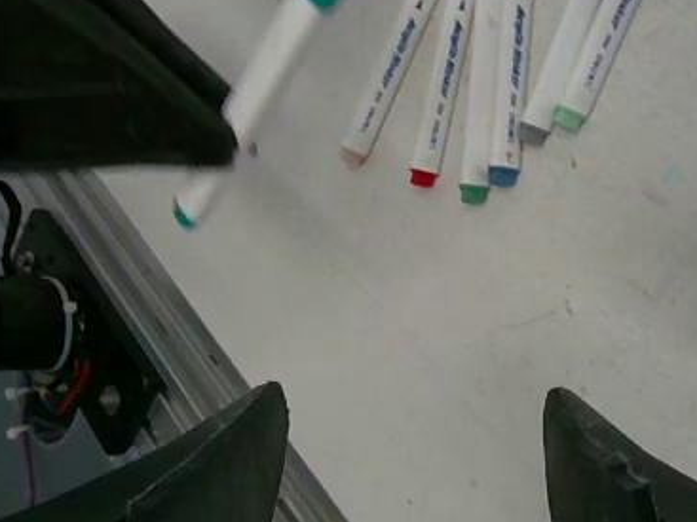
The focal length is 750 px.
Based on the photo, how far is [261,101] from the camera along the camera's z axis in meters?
0.228

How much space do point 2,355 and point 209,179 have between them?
0.299 metres

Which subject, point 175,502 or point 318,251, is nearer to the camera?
point 175,502

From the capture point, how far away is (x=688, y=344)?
0.252m

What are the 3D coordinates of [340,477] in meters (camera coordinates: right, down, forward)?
(-0.004, 0.107, 0.364)

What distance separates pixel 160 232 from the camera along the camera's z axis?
1.588 feet

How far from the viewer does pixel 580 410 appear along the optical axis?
0.123 metres

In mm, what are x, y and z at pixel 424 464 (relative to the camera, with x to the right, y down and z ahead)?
(34, 92, 329)

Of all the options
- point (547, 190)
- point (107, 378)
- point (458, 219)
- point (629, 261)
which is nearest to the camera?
point (629, 261)

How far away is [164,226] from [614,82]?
0.980 feet

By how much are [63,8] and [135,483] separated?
0.165 meters

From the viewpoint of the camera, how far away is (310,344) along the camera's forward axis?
38.5cm

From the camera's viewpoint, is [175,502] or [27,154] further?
[27,154]

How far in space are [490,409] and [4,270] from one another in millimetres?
448

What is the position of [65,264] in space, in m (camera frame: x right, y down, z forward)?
(-0.197, 0.004, 0.552)

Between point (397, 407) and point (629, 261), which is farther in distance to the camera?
point (397, 407)

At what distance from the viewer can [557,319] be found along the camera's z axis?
0.949 feet

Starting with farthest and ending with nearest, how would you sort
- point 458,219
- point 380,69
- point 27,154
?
point 380,69 > point 458,219 > point 27,154

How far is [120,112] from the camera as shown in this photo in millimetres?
235

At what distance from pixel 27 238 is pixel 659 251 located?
1.592 ft

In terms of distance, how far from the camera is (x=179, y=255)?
1.539 ft

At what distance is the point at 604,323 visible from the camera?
0.275 m

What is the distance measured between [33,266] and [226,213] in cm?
21.9
